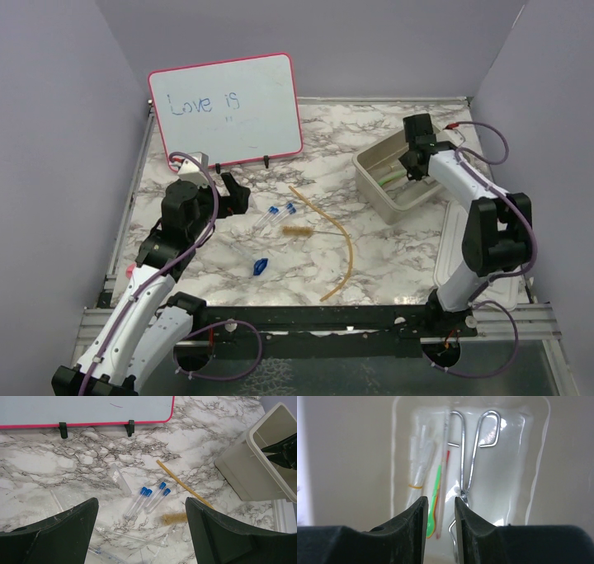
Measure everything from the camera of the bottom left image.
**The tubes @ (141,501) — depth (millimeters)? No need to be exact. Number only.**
359

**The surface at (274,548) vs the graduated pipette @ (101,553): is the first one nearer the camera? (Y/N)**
Y.

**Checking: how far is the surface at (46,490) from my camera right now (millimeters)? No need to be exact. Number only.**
293

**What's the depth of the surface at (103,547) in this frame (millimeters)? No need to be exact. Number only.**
301

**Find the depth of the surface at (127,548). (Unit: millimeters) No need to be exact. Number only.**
319

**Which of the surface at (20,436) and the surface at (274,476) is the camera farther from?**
surface at (274,476)

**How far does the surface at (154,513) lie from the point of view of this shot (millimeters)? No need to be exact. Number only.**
364

